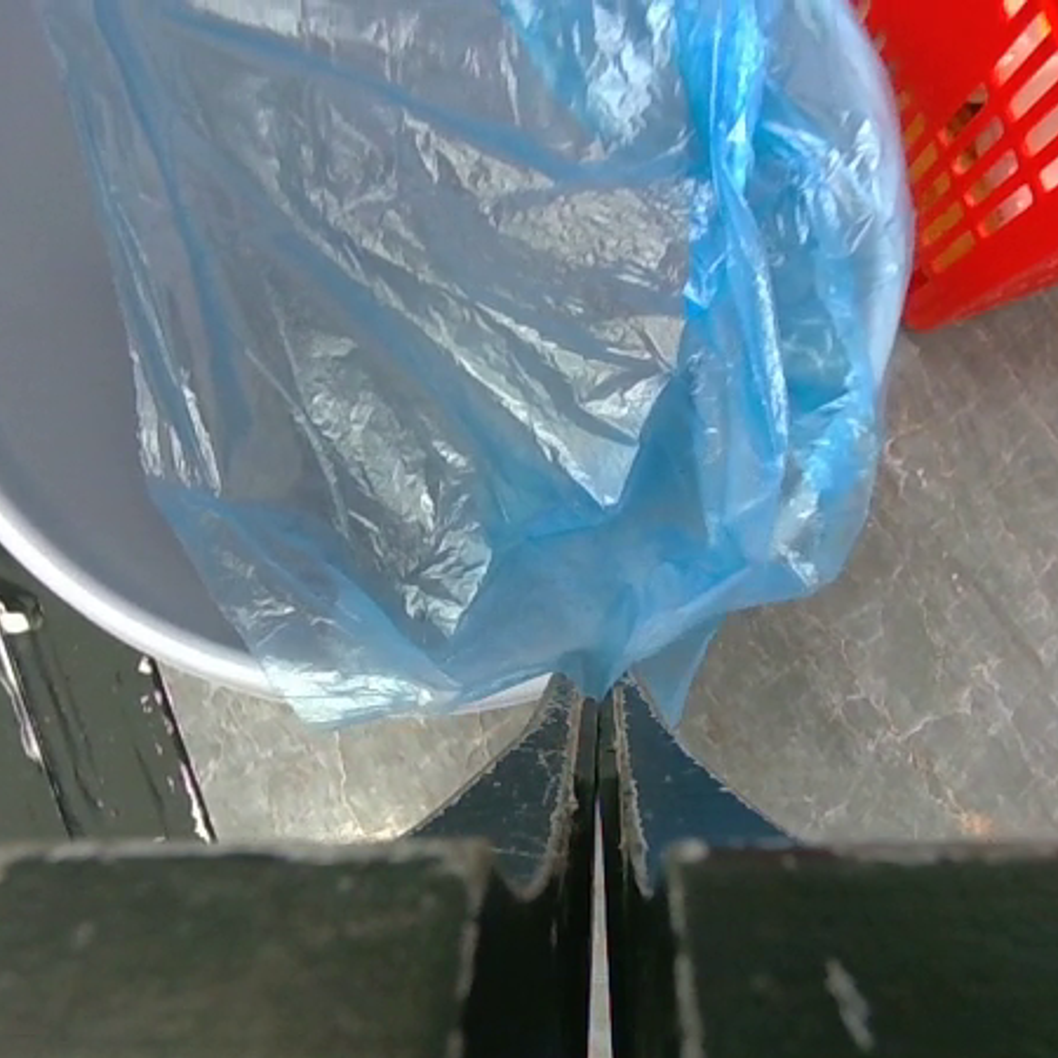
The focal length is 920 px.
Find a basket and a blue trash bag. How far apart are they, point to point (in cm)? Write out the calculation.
Basket: at (1054, 158), depth ≈ 34.1 cm
Blue trash bag: at (511, 292), depth ≈ 20.7 cm
Offset in the image plane ≈ 20.9 cm
Depth offset = 34.1 - 20.7 = 13.4 cm
Straight-line distance = √(offset in the image plane² + depth offset²) = √(20.9² + 13.4²) = 24.8 cm
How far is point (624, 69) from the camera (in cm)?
22.1
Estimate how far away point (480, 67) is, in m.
0.220
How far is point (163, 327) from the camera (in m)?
0.190
